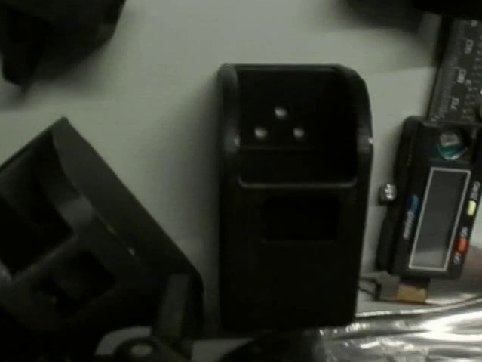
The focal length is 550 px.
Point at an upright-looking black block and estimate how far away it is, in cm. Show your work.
Pixel: (293, 246)
Opposite edges: (295, 65), (295, 329)
Apparent size = 329 - 65 = 264 px
Actual size ≈ 8.8 cm
Distance = focal length · actual size / apparent size = 550 · 8.8 / 264 = 18.3 cm
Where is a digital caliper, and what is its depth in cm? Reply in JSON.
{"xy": [440, 208], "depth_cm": 20.5}
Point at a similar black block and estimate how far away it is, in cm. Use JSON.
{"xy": [78, 222], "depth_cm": 16.7}
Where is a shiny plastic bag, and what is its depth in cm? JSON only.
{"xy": [418, 352], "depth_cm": 21.5}
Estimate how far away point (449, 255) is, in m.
0.211
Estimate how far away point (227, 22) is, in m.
0.190
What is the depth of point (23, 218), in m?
0.179
